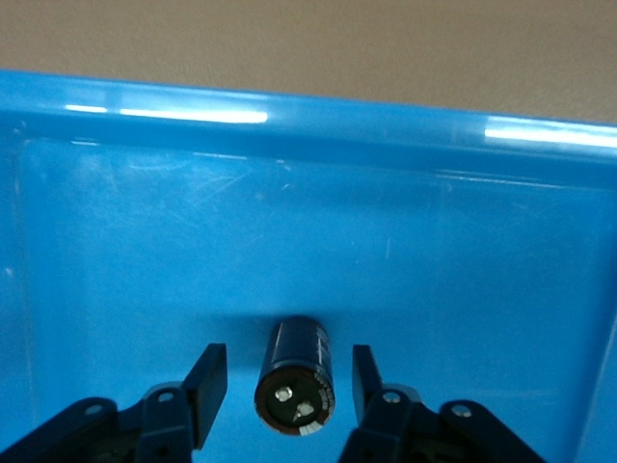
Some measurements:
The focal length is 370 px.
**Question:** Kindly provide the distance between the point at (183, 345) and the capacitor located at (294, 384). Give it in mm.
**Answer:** approximately 75 mm

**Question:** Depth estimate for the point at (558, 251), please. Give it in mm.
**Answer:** approximately 173 mm

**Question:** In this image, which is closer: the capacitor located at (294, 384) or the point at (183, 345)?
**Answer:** the capacitor located at (294, 384)

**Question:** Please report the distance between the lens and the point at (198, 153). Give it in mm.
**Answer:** approximately 164 mm

